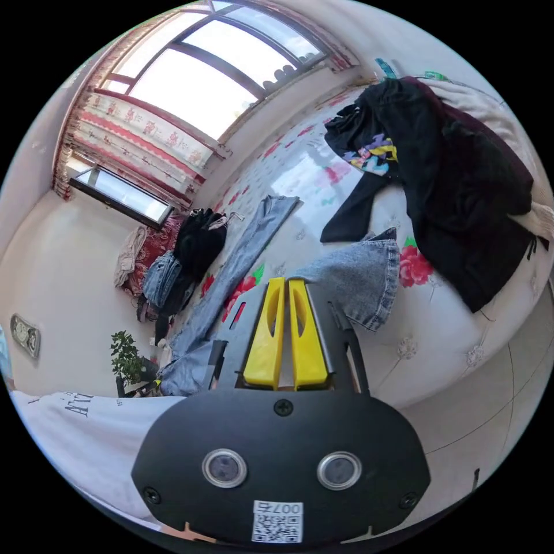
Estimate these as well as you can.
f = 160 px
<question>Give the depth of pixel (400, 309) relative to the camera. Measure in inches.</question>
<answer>8.5 in</answer>
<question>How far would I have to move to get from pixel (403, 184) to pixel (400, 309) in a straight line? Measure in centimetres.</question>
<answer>27.8 cm</answer>
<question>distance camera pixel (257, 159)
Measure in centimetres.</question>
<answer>122.0 cm</answer>
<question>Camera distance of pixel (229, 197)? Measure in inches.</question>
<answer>49.6 in</answer>
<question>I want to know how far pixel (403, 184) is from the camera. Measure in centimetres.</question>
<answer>25.8 cm</answer>
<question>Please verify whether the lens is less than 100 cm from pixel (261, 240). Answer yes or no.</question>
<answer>yes</answer>
